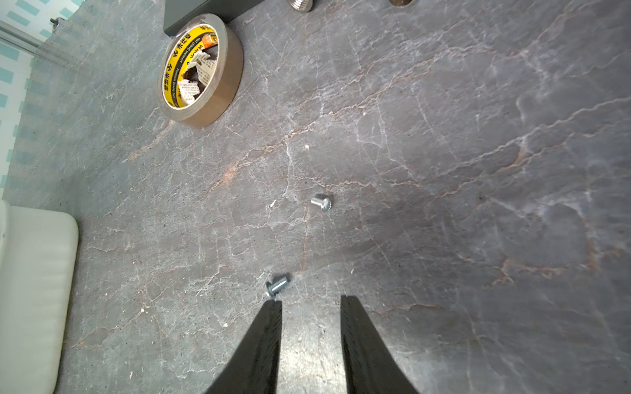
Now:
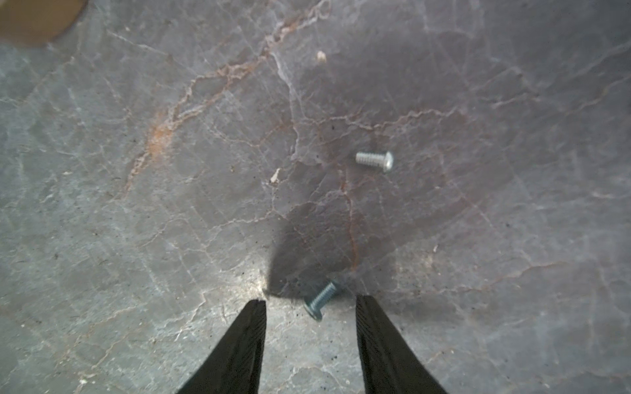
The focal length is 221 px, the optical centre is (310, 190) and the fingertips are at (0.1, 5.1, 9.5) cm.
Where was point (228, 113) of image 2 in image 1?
[260, 167]
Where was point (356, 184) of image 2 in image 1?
[312, 216]
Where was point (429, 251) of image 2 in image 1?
[348, 272]
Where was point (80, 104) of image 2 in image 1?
[203, 153]
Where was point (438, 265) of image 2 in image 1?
[353, 284]
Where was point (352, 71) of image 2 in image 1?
[320, 155]
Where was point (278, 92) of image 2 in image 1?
[284, 161]
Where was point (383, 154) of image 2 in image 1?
[323, 199]
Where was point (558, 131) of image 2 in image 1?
[431, 206]
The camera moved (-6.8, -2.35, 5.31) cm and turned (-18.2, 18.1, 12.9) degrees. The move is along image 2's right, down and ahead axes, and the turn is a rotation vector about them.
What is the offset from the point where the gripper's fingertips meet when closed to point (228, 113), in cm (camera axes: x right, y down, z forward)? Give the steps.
Match in image 1: (260, 167)
Lens distortion: small
Corrected for the turn = (260, 167) rotated by (18.2, -18.1, -12.9) degrees = (155, 106)
Disparity in x = 155 - 228 = -73 px
Pixels from centre = 155 - 310 = -155 px
Depth = (focal length * move right - pixels from centre * move ahead) / disparity = (221 * (-6.8) - (-155) * 5.31) / (-73) = (-1502.8 - (-823.05)) / (-73) = -679.75 / (-73) = 9.3 cm
Right of the camera: about -3.4 cm
Down from the camera: about -3.0 cm
Offset = (right, down, depth) - fingertips = (-3.4, -3.0, 9.3) - (0.1, 5.1, 9.5) = (-3.5, -8.1, -0.2) cm
Between the fingers? no
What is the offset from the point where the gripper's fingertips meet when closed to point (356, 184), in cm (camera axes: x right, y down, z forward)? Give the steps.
Match in image 1: (312, 216)
Lens distortion: small
Corrected for the turn = (312, 216) rotated by (18.2, -18.1, -12.9) degrees = (237, 152)
Disparity in x = 237 - 356 = -119 px
Pixels from centre = 237 - 310 = -73 px
Depth = (focal length * move right - pixels from centre * move ahead) / disparity = (221 * (-6.8) - (-73) * 5.31) / (-119) = (-1502.8 - (-387.63)) / (-119) = -1115.17 / (-119) = 9.4 cm
Right of the camera = (x - centre x) * depth / focal length = (356 - 310) * 9.4 / 221 = 2.0 cm
Down from the camera = (y - centre y) * depth / focal length = (184 - 190) * 9.4 / 221 = -0.3 cm
Offset = (right, down, depth) - fingertips = (2.0, -0.3, 9.4) - (0.1, 5.1, 9.5) = (1.9, -5.4, -0.1) cm
Between the fingers? no
